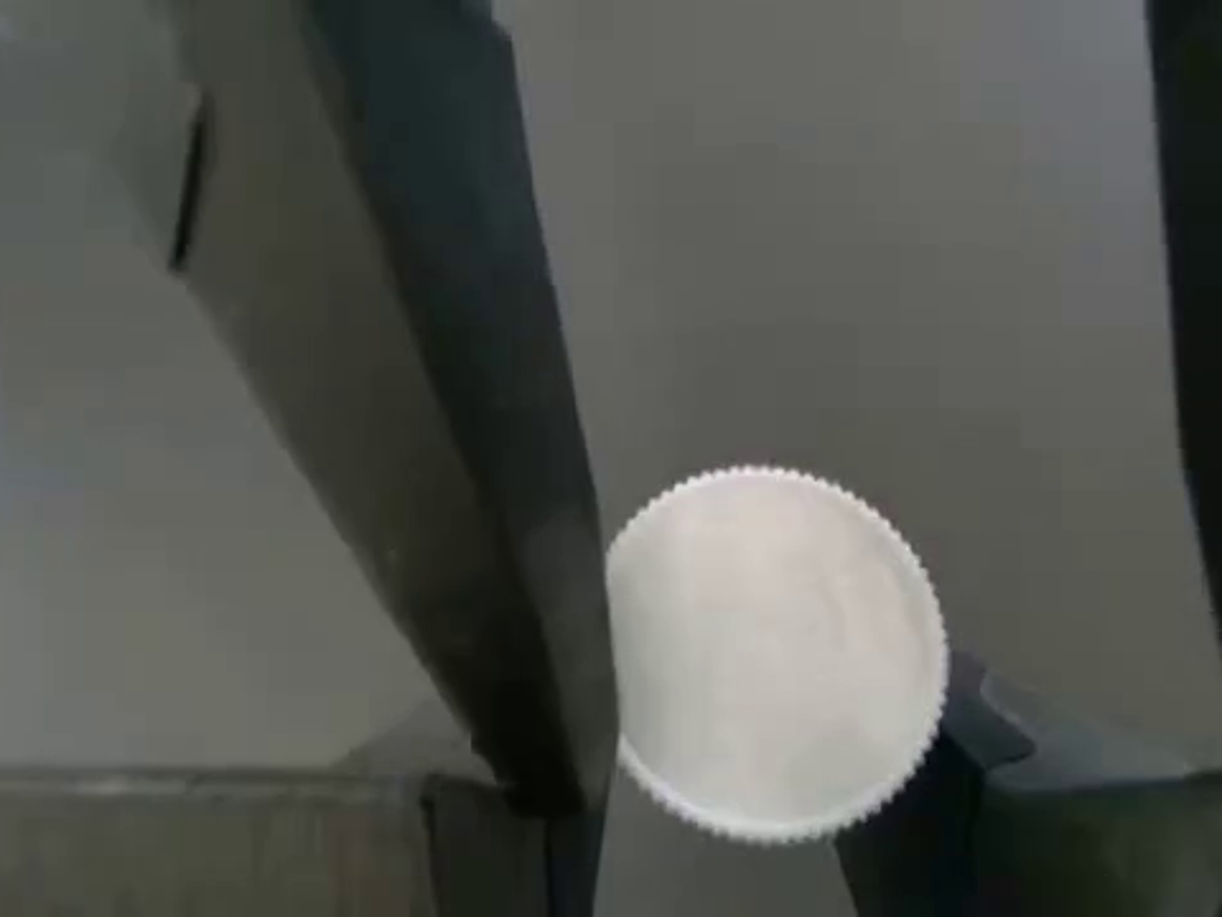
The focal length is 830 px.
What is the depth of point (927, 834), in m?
0.067
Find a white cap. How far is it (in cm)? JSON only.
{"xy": [780, 638], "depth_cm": 6.6}
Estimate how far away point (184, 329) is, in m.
0.246
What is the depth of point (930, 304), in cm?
22.6
